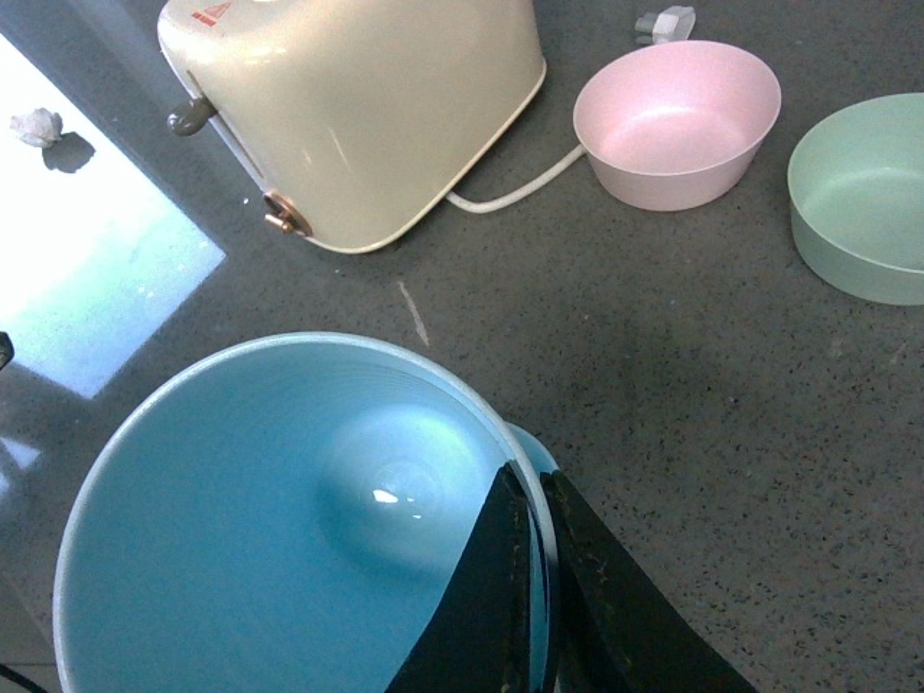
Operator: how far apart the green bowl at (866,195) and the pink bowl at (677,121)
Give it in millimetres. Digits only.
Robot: 122
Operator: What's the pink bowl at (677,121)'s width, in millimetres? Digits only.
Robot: 114
